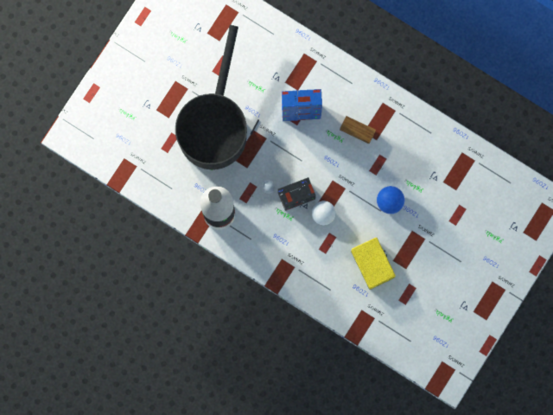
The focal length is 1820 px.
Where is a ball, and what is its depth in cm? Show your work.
Pixel: (390, 200)
Edges: (390, 186), (390, 213)
Span in the image = 213 - 186 = 27 px
True span ≈ 6.5 cm
Depth = focal length * true span / span in the image = 1820 * 6.5 / 27 = 438.1 cm
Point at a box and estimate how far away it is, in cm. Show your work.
Pixel: (301, 105)
Edges: (282, 106), (322, 103)
Span in the image = sqrt((322 - 282)^2 + (106 - 103)^2) = 40 px
True span ≈ 9.2 cm
Depth = focal length * true span / span in the image = 1820 * 9.2 / 40 = 418.6 cm
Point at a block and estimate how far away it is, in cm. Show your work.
Pixel: (357, 130)
Edges: (343, 123), (372, 136)
Span in the image = sqrt((372 - 343)^2 + (136 - 123)^2) = 32 px
True span ≈ 7.6 cm
Depth = focal length * true span / span in the image = 1820 * 7.6 / 32 = 432.2 cm
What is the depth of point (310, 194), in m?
4.281
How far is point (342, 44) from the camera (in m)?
5.114
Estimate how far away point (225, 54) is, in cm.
428.2
